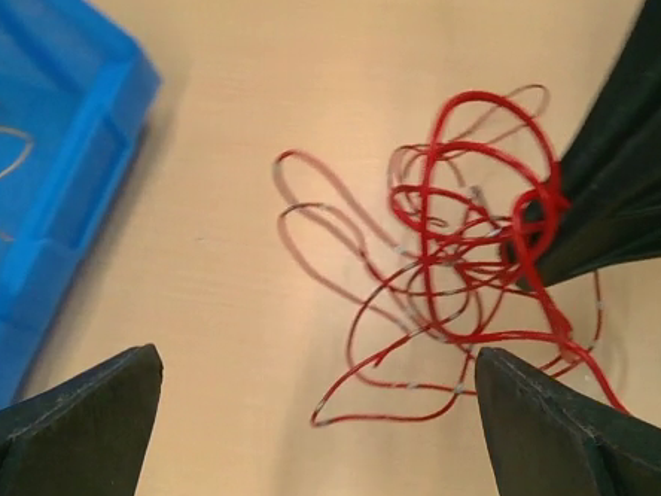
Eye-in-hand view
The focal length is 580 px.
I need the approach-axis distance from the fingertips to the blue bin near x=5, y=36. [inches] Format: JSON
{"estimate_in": 8.6}
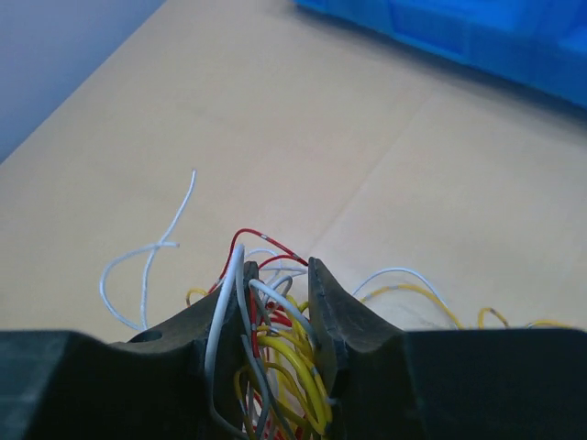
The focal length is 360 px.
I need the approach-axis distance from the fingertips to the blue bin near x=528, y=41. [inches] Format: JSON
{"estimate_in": 4.9}
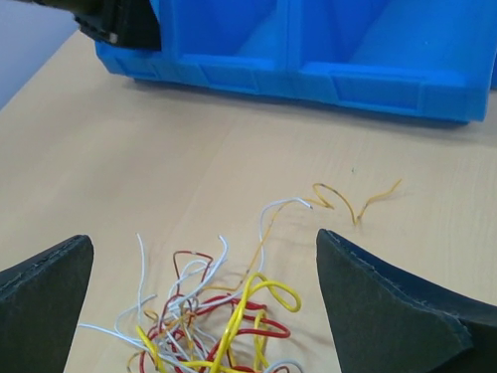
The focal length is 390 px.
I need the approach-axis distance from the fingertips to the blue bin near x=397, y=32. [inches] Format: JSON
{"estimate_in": 11.6}
